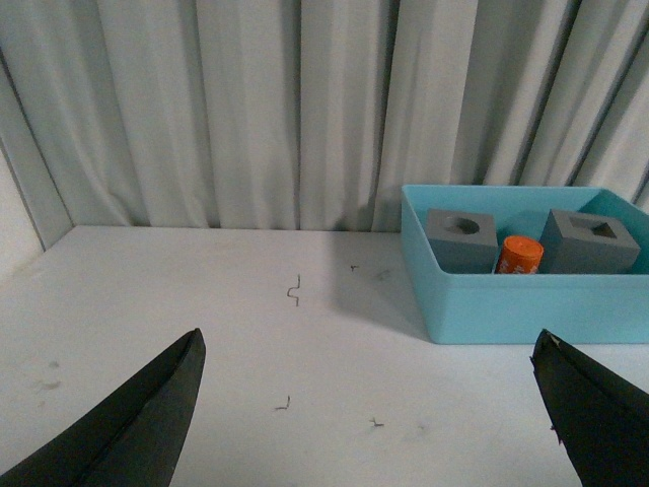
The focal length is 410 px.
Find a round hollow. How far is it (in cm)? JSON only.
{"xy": [460, 225], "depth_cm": 53.7}
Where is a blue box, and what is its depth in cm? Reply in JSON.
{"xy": [467, 308], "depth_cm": 42.6}
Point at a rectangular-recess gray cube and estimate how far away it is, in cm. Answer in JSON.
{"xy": [582, 242], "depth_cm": 50.8}
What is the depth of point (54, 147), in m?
0.596
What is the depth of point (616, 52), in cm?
50.4
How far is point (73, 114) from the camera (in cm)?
56.6
